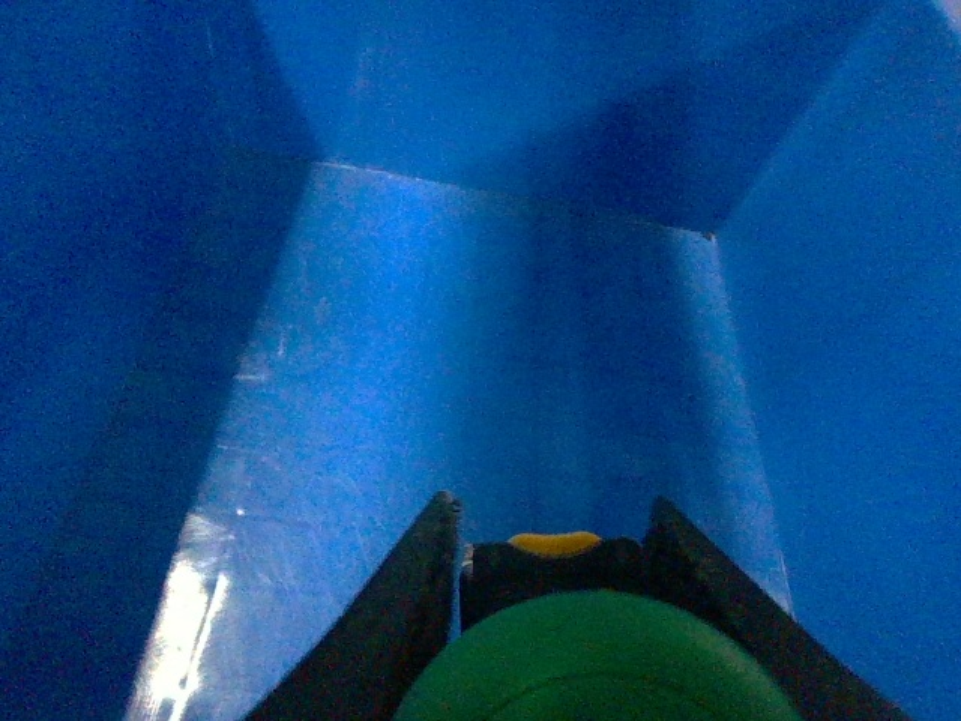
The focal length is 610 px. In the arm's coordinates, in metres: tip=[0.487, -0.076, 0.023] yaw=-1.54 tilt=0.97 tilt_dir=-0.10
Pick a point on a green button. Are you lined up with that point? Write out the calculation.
Green button: pixel (601, 661)
Going straight down, the gripper lands at: (438, 598)
Error right in the image ≈ -0.004 m
Error up in the image ≈ -0.022 m
Image right, in the arm's axes = (cos(yaw), sin(yaw)) = (cos(-1.54), sin(-1.54)) = (0.031, -1.000)
Image up, in the arm's axes = (-sin(yaw), cos(yaw)) = (1.000, 0.031)
Move = error right * image right + error up * image up = -0.004 * (0.031, -1.000) + (-0.022) * (1.000, 0.031) = (-0.022, 0.003) m
Target = tip + move = (0.487, -0.076) + (-0.022, 0.003) = (0.465, -0.073) m
Distance to move = sqrt((-0.022)^2 + 0.003^2) = 0.022 m
Lined up (within 0.02 m)? 0.022 >= 0.02, so no
